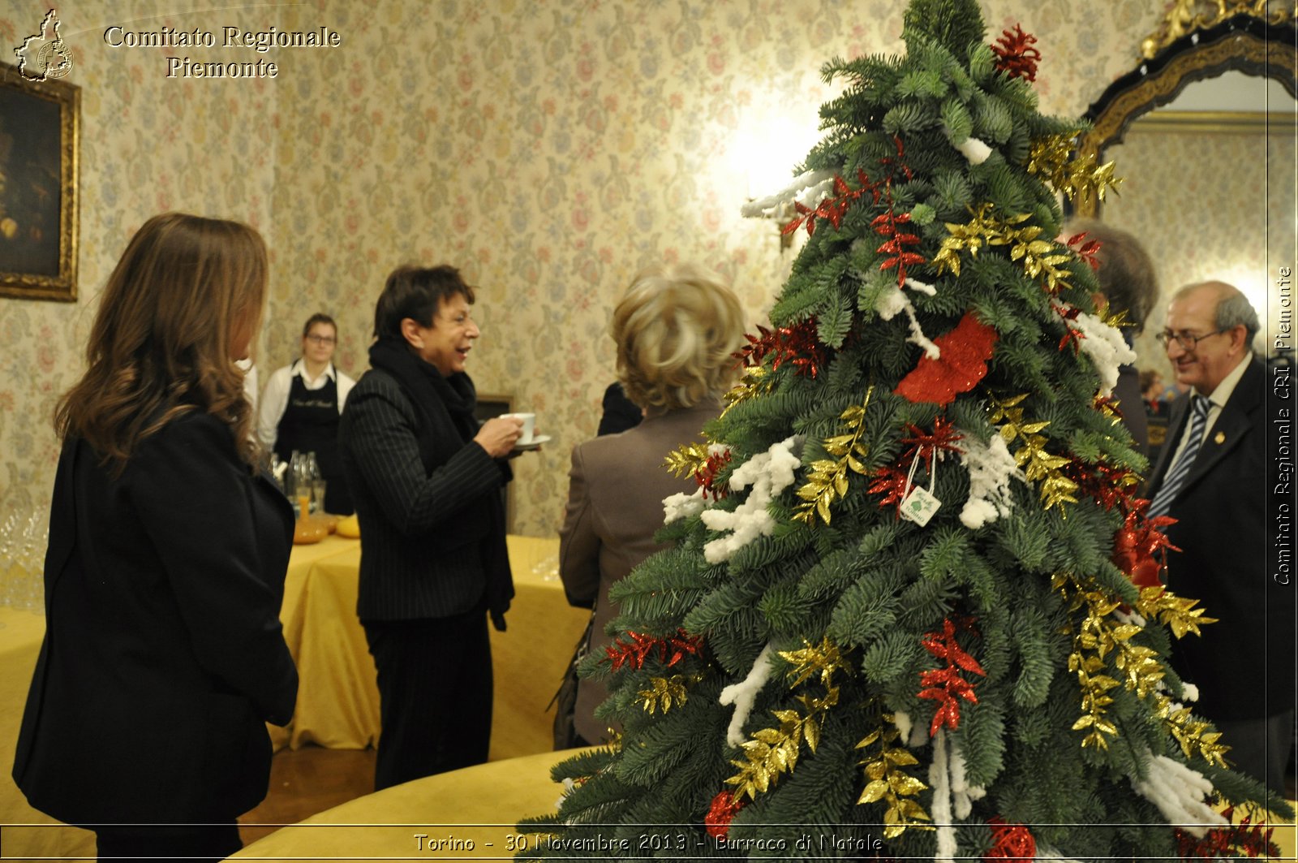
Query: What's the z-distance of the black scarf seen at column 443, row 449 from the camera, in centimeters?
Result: About 333.8 cm
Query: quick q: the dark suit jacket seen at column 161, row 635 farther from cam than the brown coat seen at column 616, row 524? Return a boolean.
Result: False
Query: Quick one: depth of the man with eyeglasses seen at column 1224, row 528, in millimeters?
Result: About 2864 mm
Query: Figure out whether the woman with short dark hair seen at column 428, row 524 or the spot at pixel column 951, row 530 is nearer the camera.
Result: The spot at pixel column 951, row 530
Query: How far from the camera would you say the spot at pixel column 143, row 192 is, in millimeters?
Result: About 2893 mm
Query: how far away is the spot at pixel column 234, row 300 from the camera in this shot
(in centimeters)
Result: About 241.3 cm
